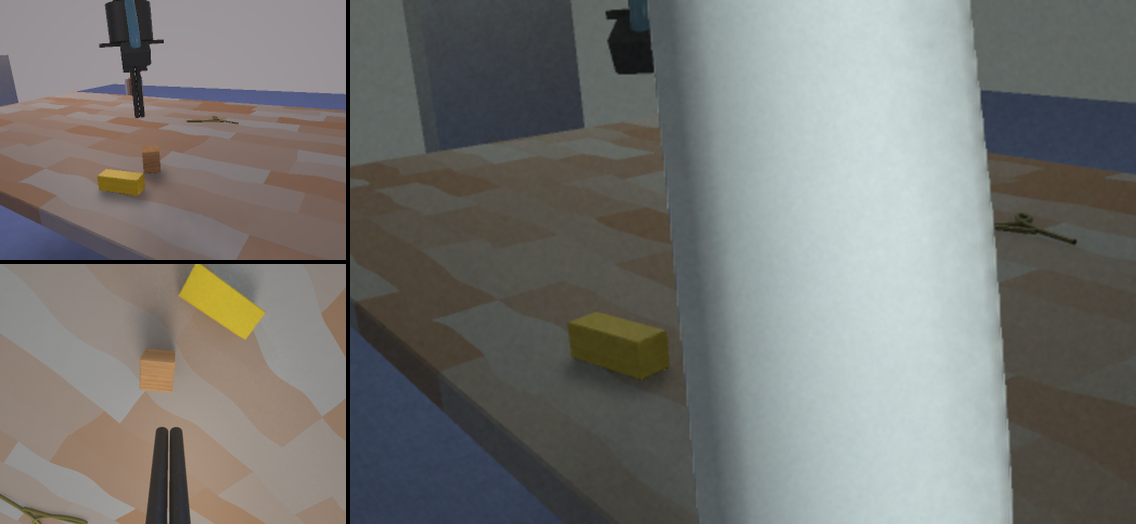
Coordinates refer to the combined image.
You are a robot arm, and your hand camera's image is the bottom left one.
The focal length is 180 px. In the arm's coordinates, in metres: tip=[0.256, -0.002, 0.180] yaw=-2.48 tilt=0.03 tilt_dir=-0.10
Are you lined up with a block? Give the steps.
Block: pixel (156, 370)
Going straight down, the gripper lands at: (171, 382)
Gap right in the image ≈ -0.012 m
Gap up in the image ≈ 0.027 m
Image right, in the arm's axes = (cos(yaw), sin(yaw)) = (cos(-2.48), sin(-2.48)) = (-0.789, -0.614)
Image up, in the arm's axes = (-sin(yaw), cos(yaw)) = (0.614, -0.789)
Move = gap right * image right + gap up * image up = -0.012 * (-0.789, -0.614) + 0.027 * (0.614, -0.789) = (0.026, -0.014) m
New position = tip + move = (0.256, -0.002) + (0.026, -0.014) = (0.282, -0.016) m
Length of the move = sqrt(0.026^2 + (-0.014)^2) = 0.030 m
Lined up (within 0.02 m)? 0.030 >= 0.02, so no
